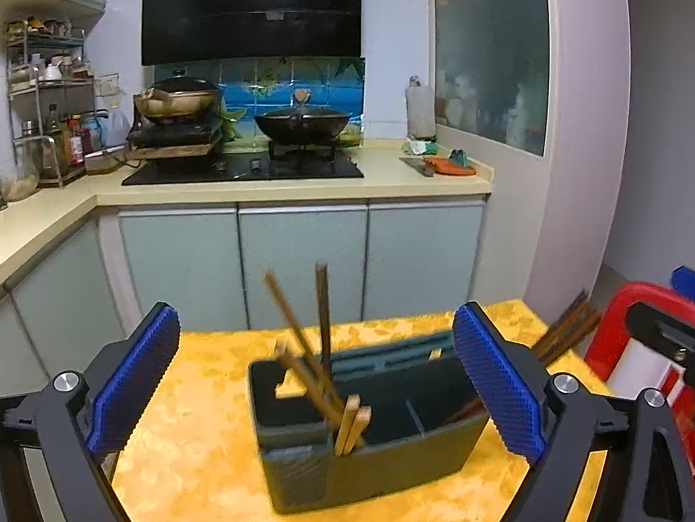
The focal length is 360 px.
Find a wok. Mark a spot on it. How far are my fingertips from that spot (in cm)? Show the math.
Where the fingertips would meet: pixel (312, 304), depth ≈ 13.1 cm
Wok: pixel (302, 125), depth ≈ 105.6 cm
Forward = object depth − fingertip depth = 105.6 − 13.1 = 92.5 cm
Right of the fingertips ≈ -3.1 cm
Down from the fingertips ≈ -28.3 cm
Straight-line distance = √(forward² + right² + down²) = √(92.5² + (-3.1)² + (-28.3)²) = 96.8 cm
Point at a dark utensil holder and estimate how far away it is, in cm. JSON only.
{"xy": [413, 391], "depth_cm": 28.6}
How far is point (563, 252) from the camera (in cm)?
81.0
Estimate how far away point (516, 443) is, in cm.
6.3
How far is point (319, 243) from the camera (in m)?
1.040
